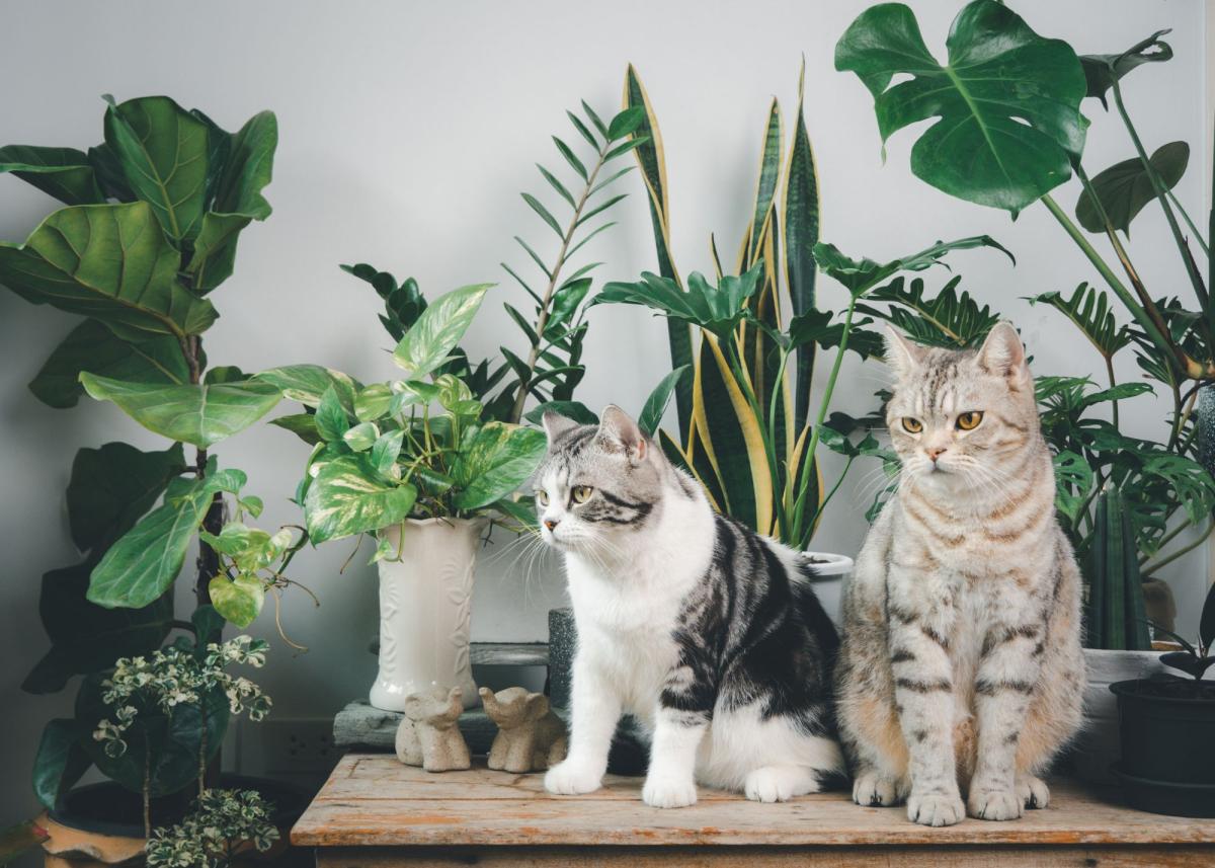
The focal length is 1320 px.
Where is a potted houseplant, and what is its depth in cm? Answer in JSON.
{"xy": [758, 344], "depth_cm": 141.1}
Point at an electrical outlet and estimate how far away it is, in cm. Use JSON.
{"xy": [294, 745], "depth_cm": 146.2}
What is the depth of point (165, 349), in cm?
137.2
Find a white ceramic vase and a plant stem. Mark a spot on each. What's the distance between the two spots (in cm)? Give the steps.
White ceramic vase: pixel (426, 611), depth ≈ 125.6 cm
Plant stem: pixel (552, 286), depth ≈ 141.1 cm
Difference in the image plane ≈ 34.6 cm
Depth difference = 141.1 - 125.6 = 15.5 cm
Straight-line distance = sqrt(difference in the image plane^2 + depth difference^2) = sqrt(34.6^2 + 15.5^2) = 37.9 cm
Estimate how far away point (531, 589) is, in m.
1.50
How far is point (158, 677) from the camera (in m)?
1.20
